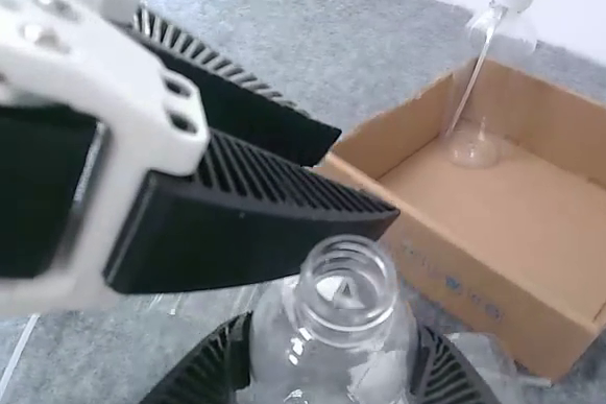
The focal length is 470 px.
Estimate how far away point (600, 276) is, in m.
0.27
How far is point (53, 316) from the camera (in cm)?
25.1
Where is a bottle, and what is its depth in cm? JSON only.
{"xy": [332, 330], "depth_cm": 10.7}
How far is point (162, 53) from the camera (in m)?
0.12
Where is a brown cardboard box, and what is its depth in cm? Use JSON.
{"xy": [532, 246], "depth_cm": 28.5}
